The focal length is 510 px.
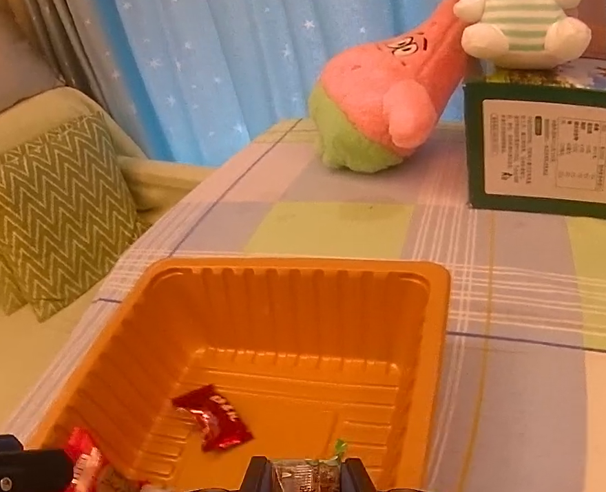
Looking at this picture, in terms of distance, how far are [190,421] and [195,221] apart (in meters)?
0.277

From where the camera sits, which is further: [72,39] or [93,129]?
[72,39]

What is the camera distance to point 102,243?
1.175m

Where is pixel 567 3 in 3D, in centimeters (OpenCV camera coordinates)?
(23.4, -23.4, 39.0)

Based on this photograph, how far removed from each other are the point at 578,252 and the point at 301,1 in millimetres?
713

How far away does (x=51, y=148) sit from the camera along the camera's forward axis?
43.43 inches

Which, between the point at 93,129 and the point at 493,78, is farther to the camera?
the point at 93,129

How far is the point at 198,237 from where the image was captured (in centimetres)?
52.6

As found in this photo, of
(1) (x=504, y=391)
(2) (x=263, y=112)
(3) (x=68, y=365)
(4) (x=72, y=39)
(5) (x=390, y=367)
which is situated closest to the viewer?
(1) (x=504, y=391)

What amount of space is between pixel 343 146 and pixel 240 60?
65.4 centimetres

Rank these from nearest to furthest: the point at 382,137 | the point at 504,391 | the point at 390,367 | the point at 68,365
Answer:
the point at 504,391, the point at 390,367, the point at 68,365, the point at 382,137

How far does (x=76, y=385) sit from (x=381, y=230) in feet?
0.982

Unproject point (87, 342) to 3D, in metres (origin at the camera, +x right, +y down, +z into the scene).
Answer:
(-0.189, 0.079, 0.421)

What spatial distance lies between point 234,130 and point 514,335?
1.045m

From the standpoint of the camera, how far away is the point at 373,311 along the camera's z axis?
1.078ft

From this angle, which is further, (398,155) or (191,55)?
(191,55)

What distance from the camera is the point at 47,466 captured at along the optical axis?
0.567 feet

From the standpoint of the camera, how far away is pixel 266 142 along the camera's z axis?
725 mm

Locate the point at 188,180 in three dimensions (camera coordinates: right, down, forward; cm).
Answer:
(-26.5, -15.8, 118.8)

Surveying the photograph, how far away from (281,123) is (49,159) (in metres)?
0.625

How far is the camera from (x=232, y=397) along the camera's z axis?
1.106ft

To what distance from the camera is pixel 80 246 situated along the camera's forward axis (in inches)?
44.71

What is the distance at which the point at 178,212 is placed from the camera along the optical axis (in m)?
0.581
